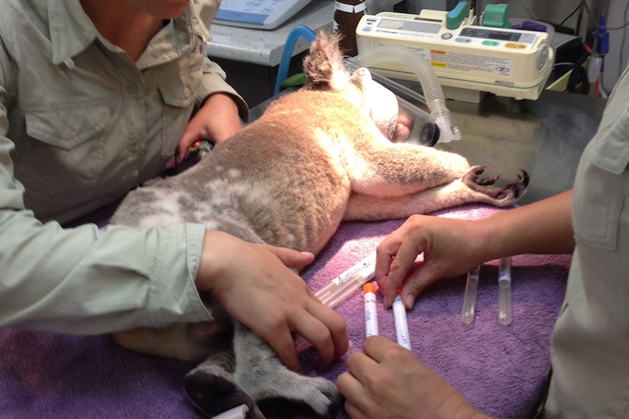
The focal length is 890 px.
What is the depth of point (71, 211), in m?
1.13
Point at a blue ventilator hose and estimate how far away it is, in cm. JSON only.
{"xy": [289, 52], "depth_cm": 145.1}
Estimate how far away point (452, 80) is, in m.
1.32
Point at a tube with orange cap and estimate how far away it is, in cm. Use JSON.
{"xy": [370, 310], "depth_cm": 98.7}
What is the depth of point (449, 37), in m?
1.30
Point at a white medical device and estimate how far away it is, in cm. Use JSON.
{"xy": [462, 52], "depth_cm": 127.5}
